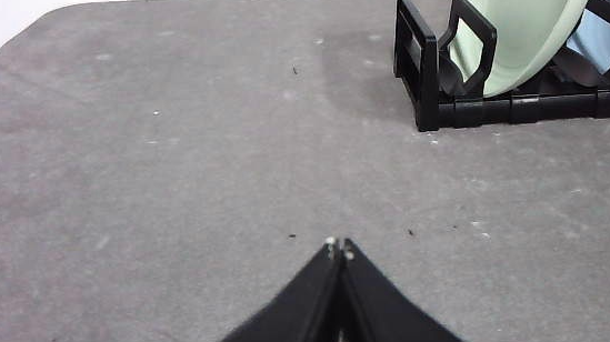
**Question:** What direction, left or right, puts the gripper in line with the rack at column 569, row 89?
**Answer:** right

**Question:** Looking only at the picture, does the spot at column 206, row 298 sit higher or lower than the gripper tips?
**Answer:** lower

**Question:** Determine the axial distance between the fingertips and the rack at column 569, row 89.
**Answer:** 30.4 centimeters

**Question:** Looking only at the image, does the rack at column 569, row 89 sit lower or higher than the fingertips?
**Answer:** higher

